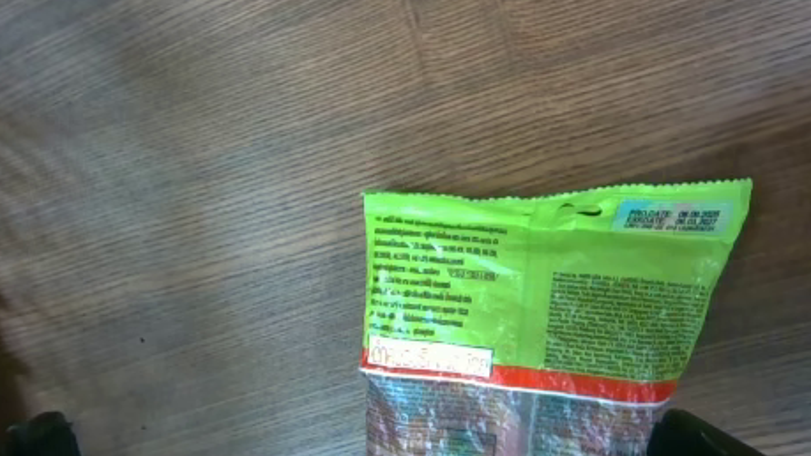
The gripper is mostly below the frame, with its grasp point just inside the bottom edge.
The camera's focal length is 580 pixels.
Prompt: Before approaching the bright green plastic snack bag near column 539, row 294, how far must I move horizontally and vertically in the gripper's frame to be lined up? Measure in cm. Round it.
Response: It's 7 cm right and 4 cm down.

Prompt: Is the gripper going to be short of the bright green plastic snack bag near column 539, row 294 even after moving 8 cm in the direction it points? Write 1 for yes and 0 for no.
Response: 1

